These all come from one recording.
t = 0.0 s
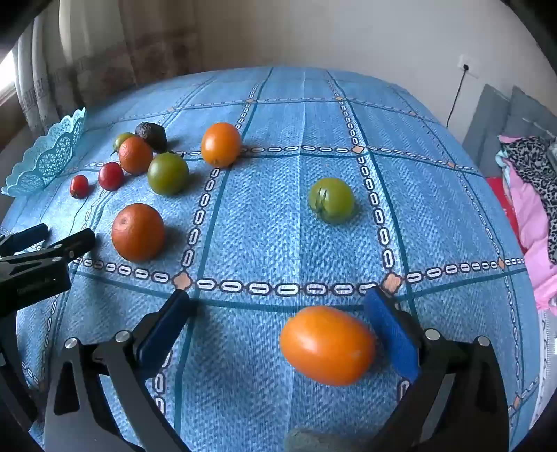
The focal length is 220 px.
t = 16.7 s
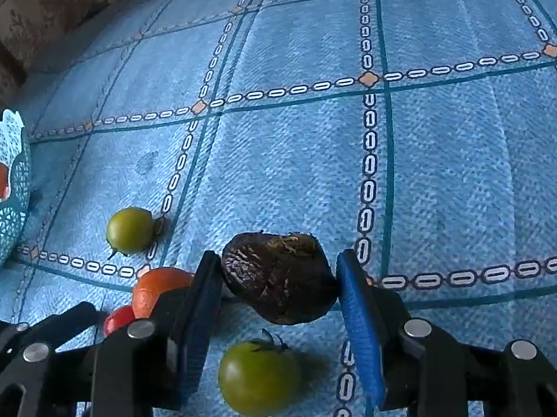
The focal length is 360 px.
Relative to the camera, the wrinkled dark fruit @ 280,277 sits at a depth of 10.4 cm.
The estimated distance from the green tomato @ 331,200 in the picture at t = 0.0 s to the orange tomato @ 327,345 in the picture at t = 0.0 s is 8.1 cm.
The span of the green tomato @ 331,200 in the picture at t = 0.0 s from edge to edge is 3.0 cm.
